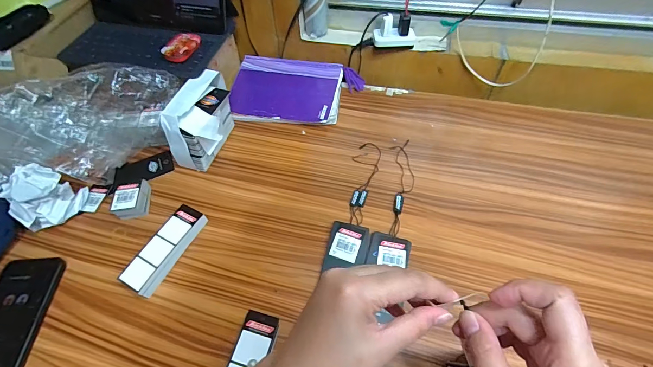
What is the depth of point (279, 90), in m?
0.619
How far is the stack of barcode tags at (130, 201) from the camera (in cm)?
49.1
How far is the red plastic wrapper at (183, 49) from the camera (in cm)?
55.1
